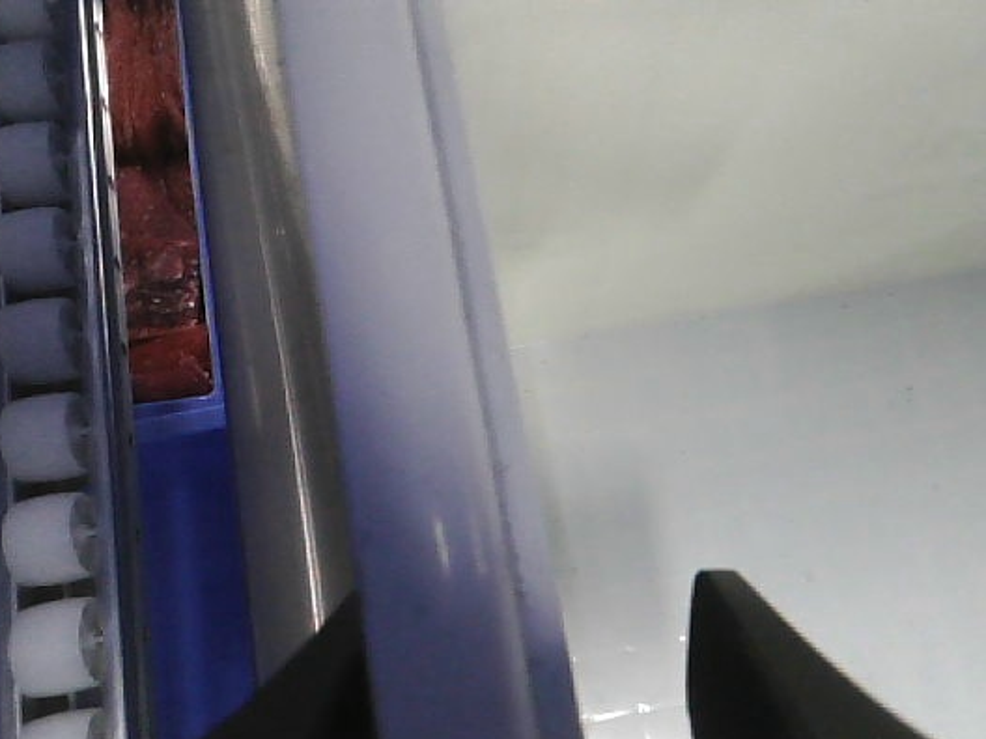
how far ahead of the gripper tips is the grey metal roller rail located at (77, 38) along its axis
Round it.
30 centimetres more.
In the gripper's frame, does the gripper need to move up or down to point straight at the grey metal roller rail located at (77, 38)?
Shift up.
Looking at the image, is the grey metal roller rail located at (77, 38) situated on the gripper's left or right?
Confirmed: left.
